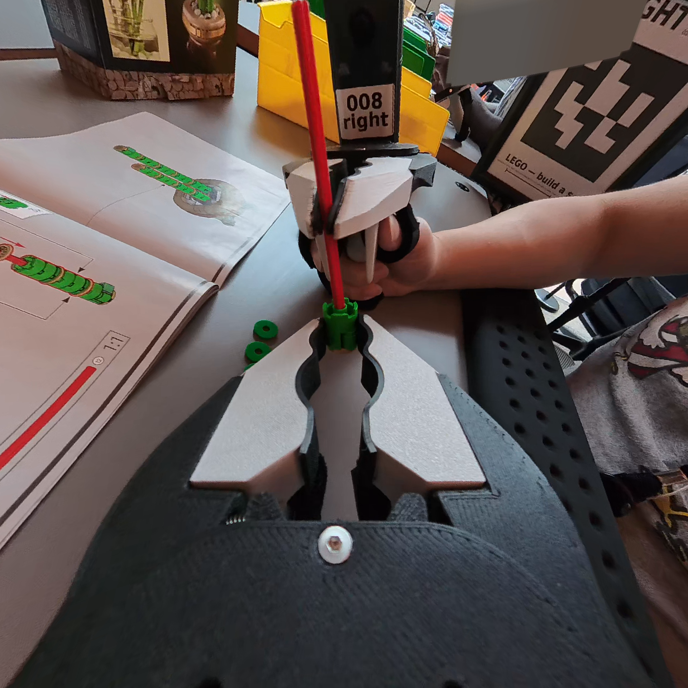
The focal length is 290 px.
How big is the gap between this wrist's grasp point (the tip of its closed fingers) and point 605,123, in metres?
0.62

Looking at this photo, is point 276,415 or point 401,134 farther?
point 401,134

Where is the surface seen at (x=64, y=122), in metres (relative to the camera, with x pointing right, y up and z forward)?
(-0.241, 0.191, 0.248)

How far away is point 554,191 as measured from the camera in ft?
1.78

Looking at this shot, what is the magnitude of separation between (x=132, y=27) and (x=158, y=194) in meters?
0.19

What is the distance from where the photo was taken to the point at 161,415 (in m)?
0.15

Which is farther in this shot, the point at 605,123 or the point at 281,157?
the point at 605,123

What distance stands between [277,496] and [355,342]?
8.0 cm

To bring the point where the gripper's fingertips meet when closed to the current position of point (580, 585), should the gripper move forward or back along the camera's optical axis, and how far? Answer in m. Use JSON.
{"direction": "back", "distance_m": 0.104}

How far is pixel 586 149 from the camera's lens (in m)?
0.49

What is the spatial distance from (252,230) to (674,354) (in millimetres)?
378

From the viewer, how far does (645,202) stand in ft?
0.92

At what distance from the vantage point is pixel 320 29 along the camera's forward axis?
0.50 metres

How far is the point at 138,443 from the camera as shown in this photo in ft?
0.44

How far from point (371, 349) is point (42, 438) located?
5.66 inches

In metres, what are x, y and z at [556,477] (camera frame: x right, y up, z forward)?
(0.144, -0.091, 0.196)

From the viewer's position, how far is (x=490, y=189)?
0.61 m

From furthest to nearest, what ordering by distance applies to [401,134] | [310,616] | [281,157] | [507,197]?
[507,197] > [401,134] > [281,157] > [310,616]

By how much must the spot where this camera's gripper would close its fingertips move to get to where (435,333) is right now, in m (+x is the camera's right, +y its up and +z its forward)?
(0.086, -0.004, 0.118)

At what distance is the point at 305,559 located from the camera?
0.159 feet

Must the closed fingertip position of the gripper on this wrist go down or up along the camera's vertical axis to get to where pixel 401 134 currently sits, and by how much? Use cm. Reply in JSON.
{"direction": "up", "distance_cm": 31.0}

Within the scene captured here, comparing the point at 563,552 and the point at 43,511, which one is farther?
the point at 43,511

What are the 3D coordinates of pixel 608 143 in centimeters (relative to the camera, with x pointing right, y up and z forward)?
(43.1, 32.7, 47.1)

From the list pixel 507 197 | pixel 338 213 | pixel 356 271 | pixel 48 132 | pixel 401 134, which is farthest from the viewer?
pixel 507 197

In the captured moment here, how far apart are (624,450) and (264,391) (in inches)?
12.35

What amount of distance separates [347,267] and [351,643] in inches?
7.63

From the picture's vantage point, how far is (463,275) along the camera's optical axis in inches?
11.27
